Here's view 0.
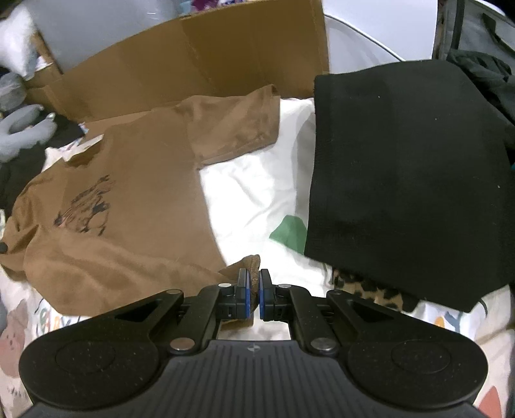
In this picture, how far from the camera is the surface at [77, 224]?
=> 0.347m
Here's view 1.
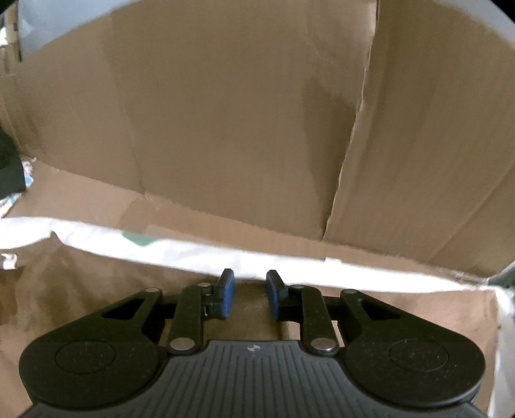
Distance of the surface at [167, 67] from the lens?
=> 0.165m
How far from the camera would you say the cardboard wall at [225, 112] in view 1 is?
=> 0.180m
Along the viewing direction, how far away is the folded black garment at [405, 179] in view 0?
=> 0.179m
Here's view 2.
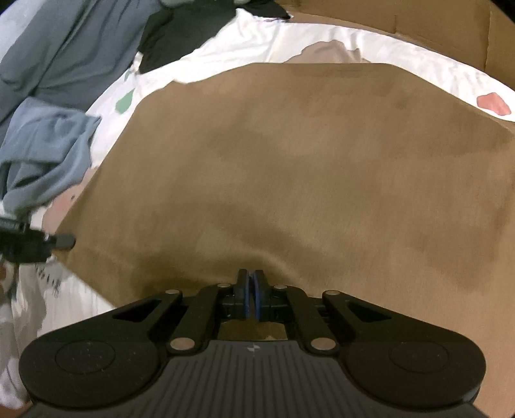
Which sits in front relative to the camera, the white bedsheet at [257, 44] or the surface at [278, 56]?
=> The surface at [278, 56]
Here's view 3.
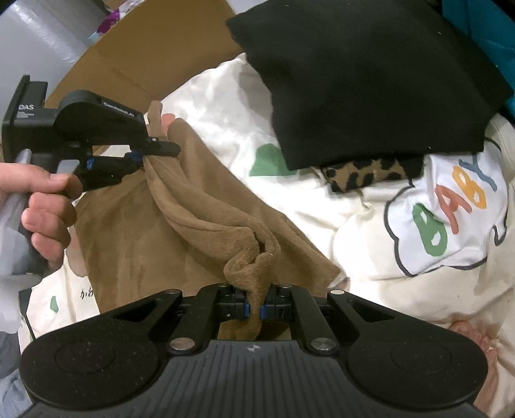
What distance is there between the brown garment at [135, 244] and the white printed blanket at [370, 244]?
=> 0.271m
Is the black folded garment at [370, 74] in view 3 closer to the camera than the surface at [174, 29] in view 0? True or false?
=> True
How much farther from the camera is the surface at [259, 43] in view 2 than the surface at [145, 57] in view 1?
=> 0.203m
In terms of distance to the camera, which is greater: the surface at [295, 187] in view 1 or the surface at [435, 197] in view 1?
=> The surface at [295, 187] in view 1
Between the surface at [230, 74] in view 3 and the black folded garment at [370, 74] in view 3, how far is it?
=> 0.244m
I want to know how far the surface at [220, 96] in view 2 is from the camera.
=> 0.286m
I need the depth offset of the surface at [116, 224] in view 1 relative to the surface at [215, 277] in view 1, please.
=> 0.063m
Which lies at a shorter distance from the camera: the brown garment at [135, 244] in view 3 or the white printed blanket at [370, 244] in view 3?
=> The white printed blanket
